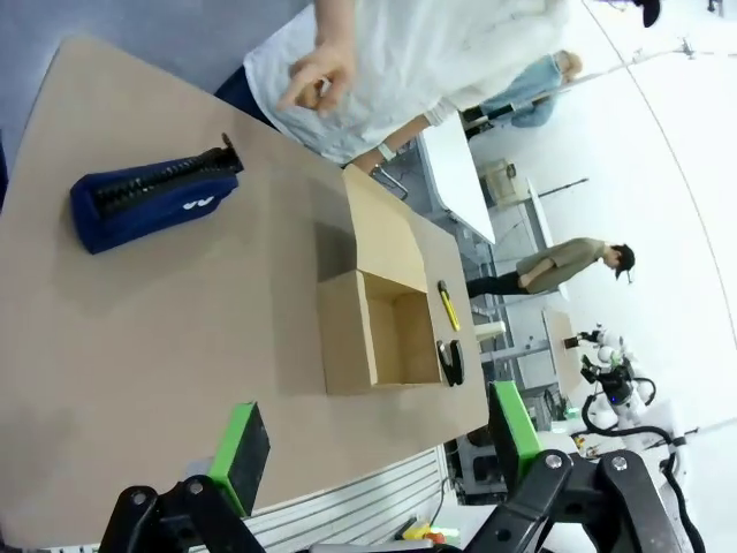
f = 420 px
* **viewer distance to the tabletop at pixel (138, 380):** 0.39 m.
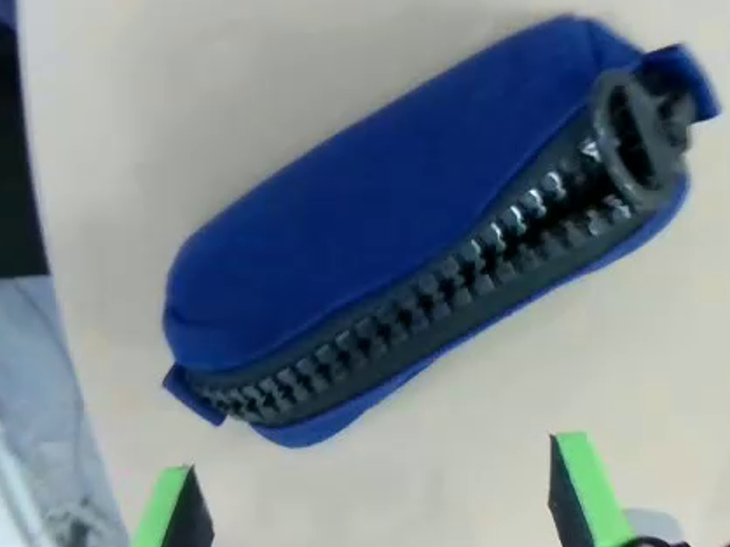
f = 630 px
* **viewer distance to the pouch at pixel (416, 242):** 0.20 m.
